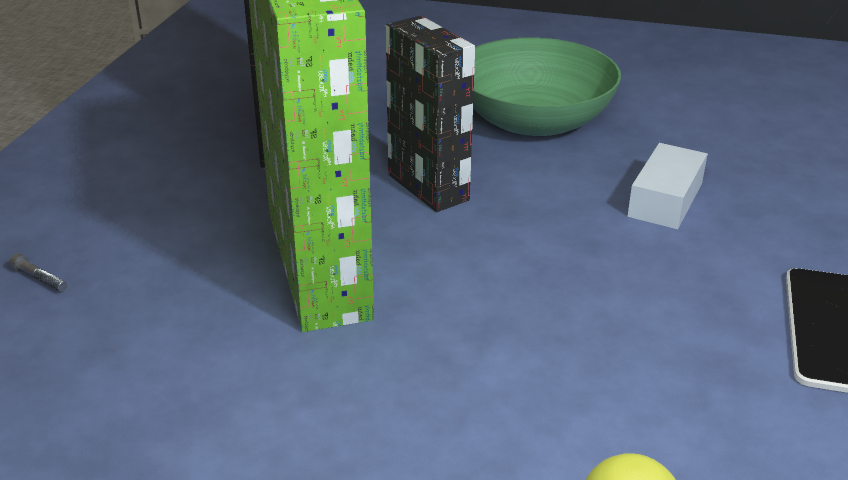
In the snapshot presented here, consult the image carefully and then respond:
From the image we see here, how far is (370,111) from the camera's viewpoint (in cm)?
119.6

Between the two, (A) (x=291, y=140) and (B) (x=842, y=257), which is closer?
(A) (x=291, y=140)

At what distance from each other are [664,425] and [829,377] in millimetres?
147

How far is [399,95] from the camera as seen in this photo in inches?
39.27

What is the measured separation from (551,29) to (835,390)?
0.758 metres

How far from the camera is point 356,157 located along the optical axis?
77.3cm

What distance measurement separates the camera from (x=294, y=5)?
28.19 inches

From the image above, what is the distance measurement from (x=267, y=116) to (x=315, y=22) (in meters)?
0.182

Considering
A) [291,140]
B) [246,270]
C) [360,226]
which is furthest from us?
[246,270]

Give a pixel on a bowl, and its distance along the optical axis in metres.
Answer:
(541,84), 1.225 metres

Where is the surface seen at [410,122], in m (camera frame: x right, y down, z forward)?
(-0.013, -0.117, 0.996)

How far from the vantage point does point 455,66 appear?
0.932 metres

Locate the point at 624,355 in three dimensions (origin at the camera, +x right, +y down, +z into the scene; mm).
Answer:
(166, 96, 830)

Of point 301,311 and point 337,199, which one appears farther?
point 301,311

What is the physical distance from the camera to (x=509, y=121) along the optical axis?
1.099 meters

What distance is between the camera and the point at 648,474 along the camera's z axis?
2.079ft

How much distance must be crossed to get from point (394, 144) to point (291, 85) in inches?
12.60

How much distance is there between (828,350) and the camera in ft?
2.702
